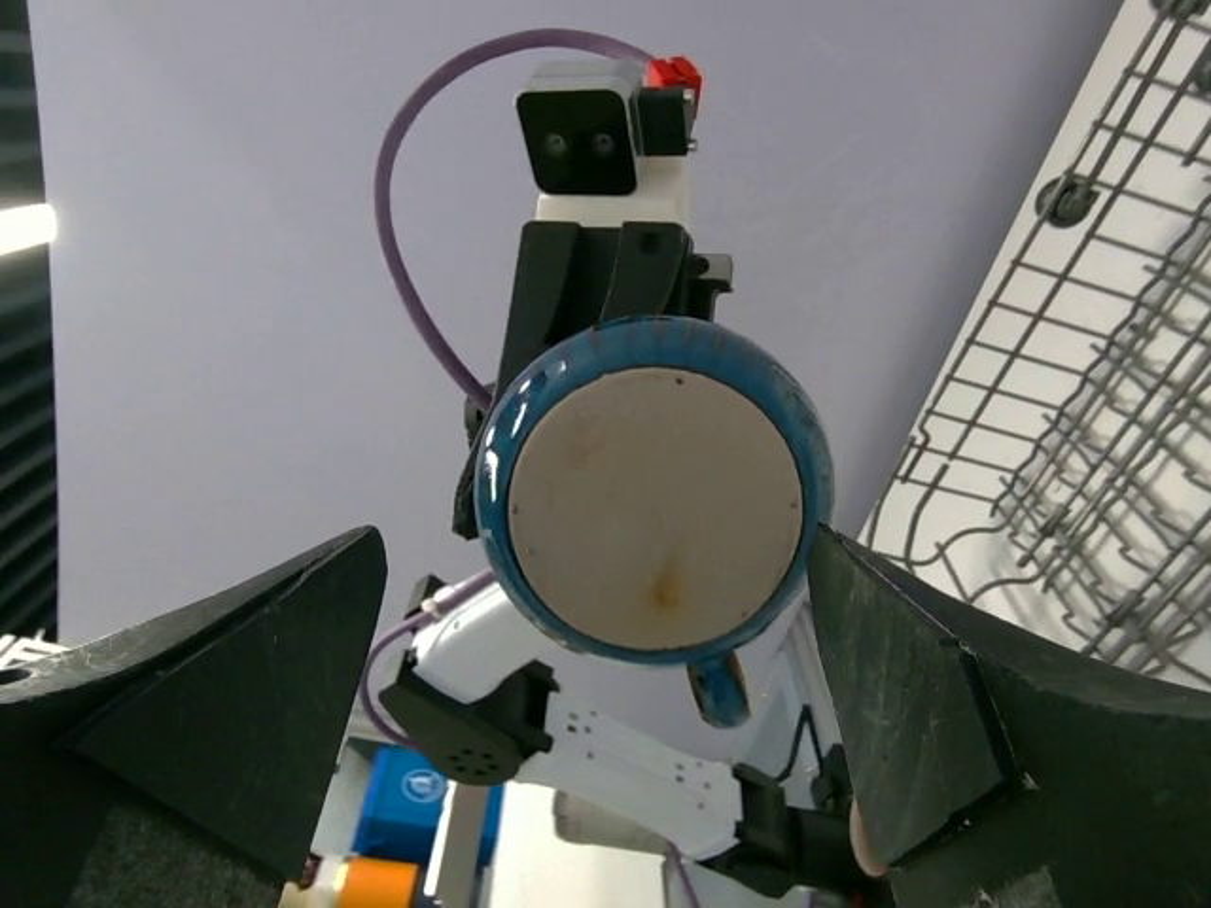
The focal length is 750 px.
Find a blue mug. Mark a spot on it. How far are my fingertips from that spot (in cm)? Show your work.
Where the fingertips would meet: at (593, 542), depth ≈ 14.9 cm
Blue mug: at (653, 471), depth ≈ 15.4 cm
Forward = object depth - fingertip depth = 15.4 - 14.9 = 0.5 cm
Right of the fingertips ≈ 1.2 cm
Down from the fingertips ≈ -1.4 cm
Straight-line distance = √(forward² + right² + down²) = √(0.5² + 1.2² + (-1.4)²) = 1.9 cm
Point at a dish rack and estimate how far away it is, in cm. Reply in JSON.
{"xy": [1049, 492], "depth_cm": 52.9}
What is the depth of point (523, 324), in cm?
25.3
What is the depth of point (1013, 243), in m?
0.655
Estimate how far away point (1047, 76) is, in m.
0.644
